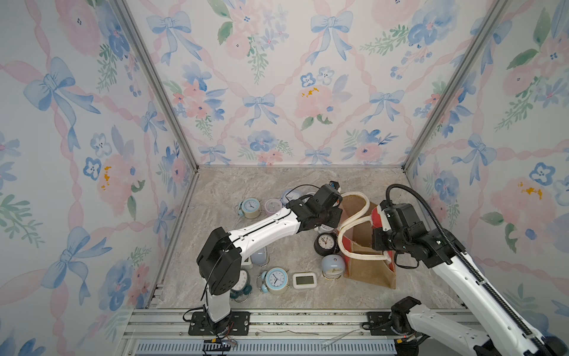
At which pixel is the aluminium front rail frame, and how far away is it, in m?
(273, 326), 0.764 m
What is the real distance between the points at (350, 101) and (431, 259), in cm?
74.1
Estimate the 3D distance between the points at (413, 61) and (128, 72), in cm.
104.1
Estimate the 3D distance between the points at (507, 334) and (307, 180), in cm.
88.9
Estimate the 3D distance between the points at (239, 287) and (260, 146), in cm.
69.2
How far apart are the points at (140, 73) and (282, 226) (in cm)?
80.1
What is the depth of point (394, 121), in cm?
106.0
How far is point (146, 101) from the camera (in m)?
0.87
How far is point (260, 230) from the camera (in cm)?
51.3
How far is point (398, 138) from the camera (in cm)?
113.2
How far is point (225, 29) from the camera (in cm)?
77.7
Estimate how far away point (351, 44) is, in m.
0.82
